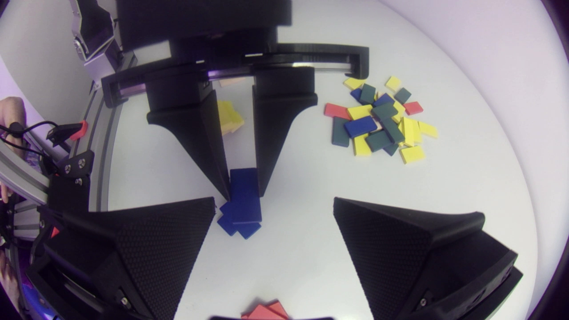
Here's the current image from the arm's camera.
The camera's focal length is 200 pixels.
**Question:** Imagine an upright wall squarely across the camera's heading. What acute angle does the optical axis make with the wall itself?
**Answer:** 27°

